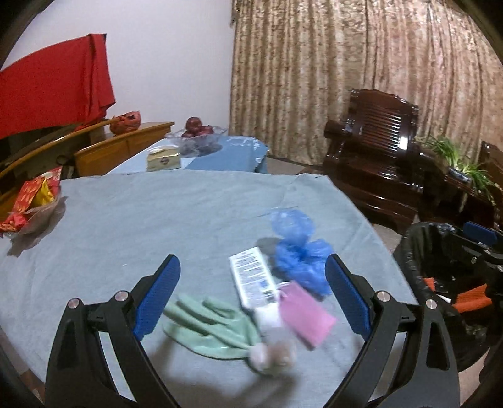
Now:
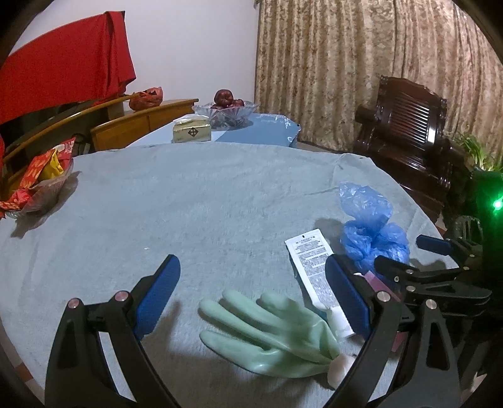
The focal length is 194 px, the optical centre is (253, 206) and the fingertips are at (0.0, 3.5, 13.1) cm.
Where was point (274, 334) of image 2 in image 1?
[212, 326]
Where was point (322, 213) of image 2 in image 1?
[266, 233]
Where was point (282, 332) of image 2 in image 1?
[219, 324]
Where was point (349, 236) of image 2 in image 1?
[279, 252]
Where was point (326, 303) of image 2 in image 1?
[253, 304]
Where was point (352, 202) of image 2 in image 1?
[281, 224]
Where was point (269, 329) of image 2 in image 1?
[209, 322]
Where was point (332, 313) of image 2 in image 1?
[256, 312]
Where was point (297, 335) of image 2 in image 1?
[229, 327]
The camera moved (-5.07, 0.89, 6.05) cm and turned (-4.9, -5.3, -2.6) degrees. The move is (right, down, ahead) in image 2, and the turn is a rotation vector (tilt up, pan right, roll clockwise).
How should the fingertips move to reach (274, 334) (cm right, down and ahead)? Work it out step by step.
Match in image 1: (212, 326)
Lens distortion: too large to triangulate
Depth: about 12.5 cm
Right of the camera: about 1.7 cm
Down from the camera: about 9.9 cm
Offset = (right, down, depth) - fingertips = (1.7, 9.9, 12.5) - (0.0, 3.5, 13.1) = (1.7, 6.4, -0.6) cm
Between the fingers? no
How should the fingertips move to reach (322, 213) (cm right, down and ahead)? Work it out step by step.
Match in image 1: (266, 233)
Lens distortion: too large to triangulate
Depth: about 27.5 cm
Right of the camera: about 10.3 cm
Down from the camera: about 1.1 cm
Offset = (right, down, depth) - fingertips = (10.3, 1.1, 27.5) - (0.0, 3.5, 13.1) = (10.3, -2.4, 14.4) cm
Between the fingers? no
